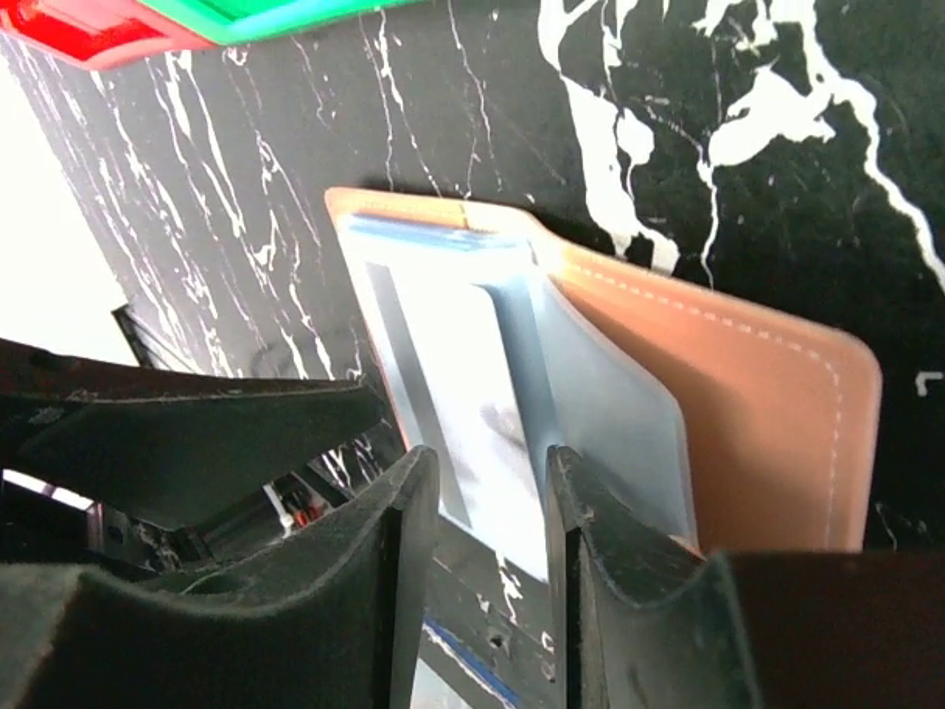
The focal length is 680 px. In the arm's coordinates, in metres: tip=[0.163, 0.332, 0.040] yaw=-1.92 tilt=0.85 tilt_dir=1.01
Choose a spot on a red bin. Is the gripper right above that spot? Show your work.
Red bin: pixel (101, 31)
Spot straight below the gripper: (538, 425)
Error right in the image ≈ -0.156 m
Error up in the image ≈ 0.061 m
Image right, in the arm's axes = (cos(yaw), sin(yaw)) = (cos(-1.92), sin(-1.92)) = (-0.342, -0.940)
Image up, in the arm's axes = (-sin(yaw), cos(yaw)) = (0.940, -0.342)
Move = error right × image right + error up × image up = -0.156 × (-0.342, -0.940) + 0.061 × (0.940, -0.342) = (0.111, 0.126) m
Target = tip + move = (0.163, 0.332) + (0.111, 0.126) = (0.274, 0.458) m
Length of the move = √(0.111² + 0.126²) = 0.168 m
Lined up (within 0.02 m)? 0.168 ≥ 0.02, so no
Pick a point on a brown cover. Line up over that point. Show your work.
Brown cover: pixel (770, 377)
Spot straight below the gripper: (538, 425)
Error right in the image ≈ 0.046 m
Error up in the image ≈ 0.041 m
Image right, in the arm's axes = (cos(yaw), sin(yaw)) = (cos(-1.92), sin(-1.92)) = (-0.342, -0.940)
Image up, in the arm's axes = (-sin(yaw), cos(yaw)) = (0.940, -0.342)
Move = error right × image right + error up × image up = 0.046 × (-0.342, -0.940) + 0.041 × (0.940, -0.342) = (0.023, -0.057) m
Target = tip + move = (0.163, 0.332) + (0.023, -0.057) = (0.186, 0.275) m
Length of the move = √(0.023² + (-0.057)²) = 0.061 m
Lined up already (within 0.02 m)? 0.061 ≥ 0.02, so no
